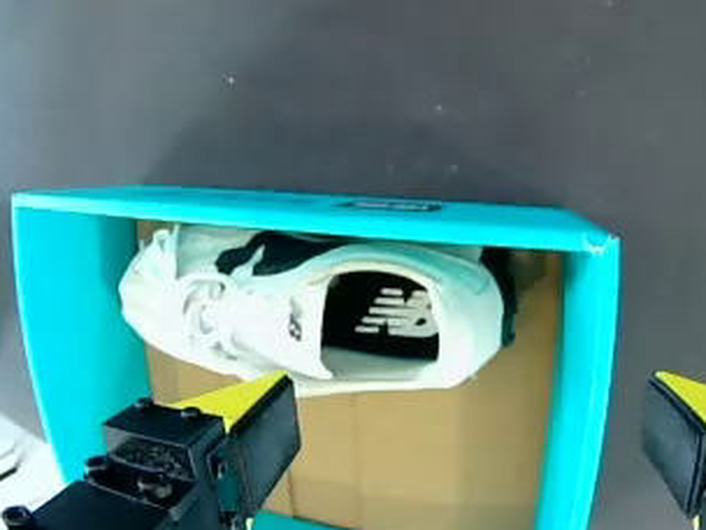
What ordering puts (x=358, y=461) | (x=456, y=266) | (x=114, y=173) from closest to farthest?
1. (x=456, y=266)
2. (x=358, y=461)
3. (x=114, y=173)

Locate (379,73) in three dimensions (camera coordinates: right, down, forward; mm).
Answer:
(15, -135, 331)

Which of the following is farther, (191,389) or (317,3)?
(191,389)

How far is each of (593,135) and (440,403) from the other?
22.2 cm

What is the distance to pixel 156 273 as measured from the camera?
315 mm

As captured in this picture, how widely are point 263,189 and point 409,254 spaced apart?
0.161m

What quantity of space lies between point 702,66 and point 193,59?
15.80 inches

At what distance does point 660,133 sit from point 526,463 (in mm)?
266

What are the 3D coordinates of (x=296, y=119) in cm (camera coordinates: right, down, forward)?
(-4.5, -10.6, 35.6)

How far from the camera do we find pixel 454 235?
7.72 inches

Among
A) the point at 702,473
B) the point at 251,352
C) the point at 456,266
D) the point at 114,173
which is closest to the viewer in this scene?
the point at 702,473

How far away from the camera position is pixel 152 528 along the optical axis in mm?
59

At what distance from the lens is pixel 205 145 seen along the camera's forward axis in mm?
385

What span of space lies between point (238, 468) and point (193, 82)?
363mm

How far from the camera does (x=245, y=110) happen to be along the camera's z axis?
36.9 centimetres

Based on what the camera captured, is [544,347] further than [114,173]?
No

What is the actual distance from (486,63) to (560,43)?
5.5cm

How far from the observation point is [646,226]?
29.0 centimetres

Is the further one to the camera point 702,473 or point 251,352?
point 251,352

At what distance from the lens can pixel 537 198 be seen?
311 mm

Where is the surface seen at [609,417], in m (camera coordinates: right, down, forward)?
(0.184, 0.121, 0.322)

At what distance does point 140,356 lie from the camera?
432 millimetres

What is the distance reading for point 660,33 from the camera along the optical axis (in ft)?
0.861
